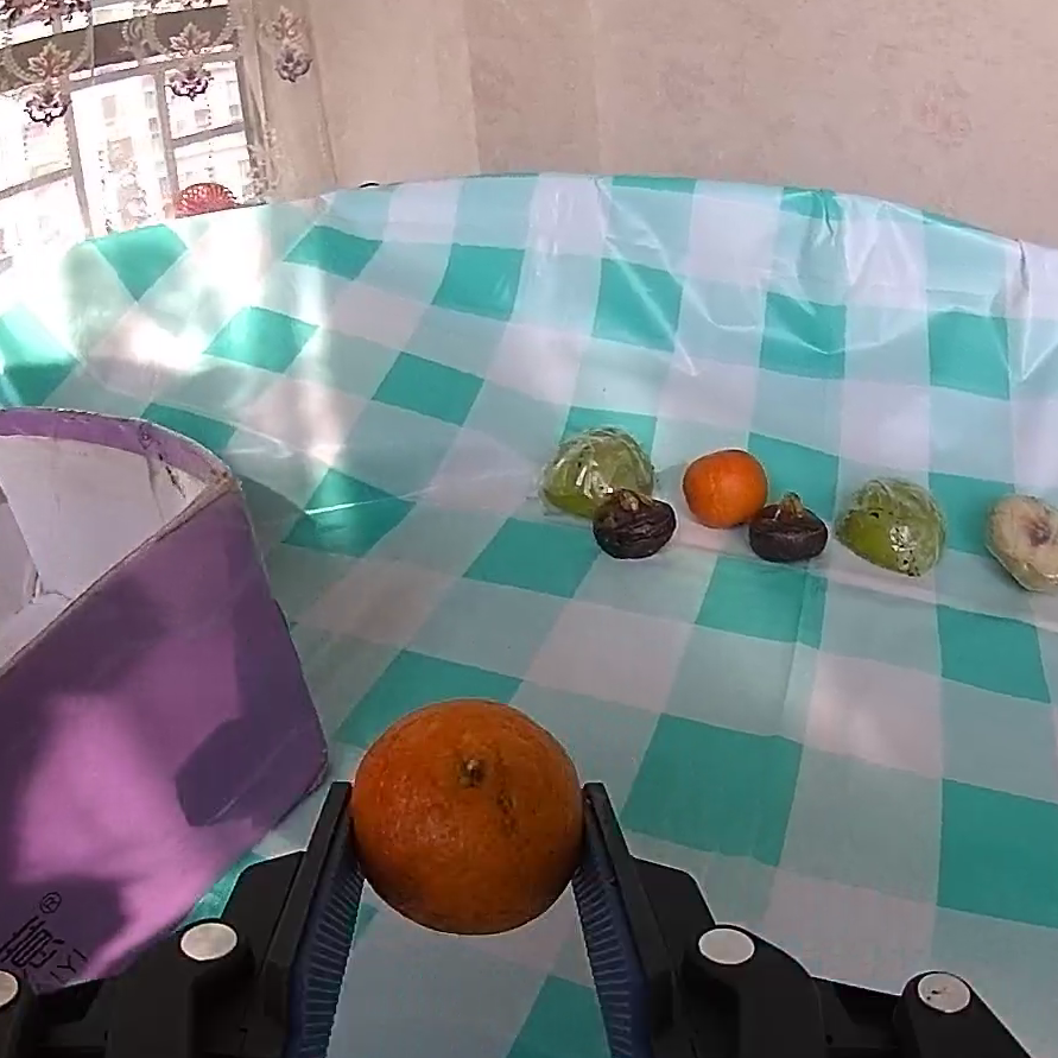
Someone wants to drag the purple-rimmed white box at (x=16, y=682) to the dark fruit at (x=628, y=527). Do they drag it right or left in the picture?
right

does moving the orange at (x=463, y=811) to the dark fruit at (x=628, y=527) mean bringing it closer to the camera or farther from the camera?
farther

If the robot picked up the orange at (x=463, y=811) and carried it over to the dark fruit at (x=628, y=527), would it move up or down in the image?
up

Horizontally in the image, is the purple-rimmed white box at (x=16, y=682) on the left or the right of the orange at (x=463, y=811)?
left

Is the orange at (x=463, y=811) too wide to fit between the fingers when they open to 61 mm?
nope

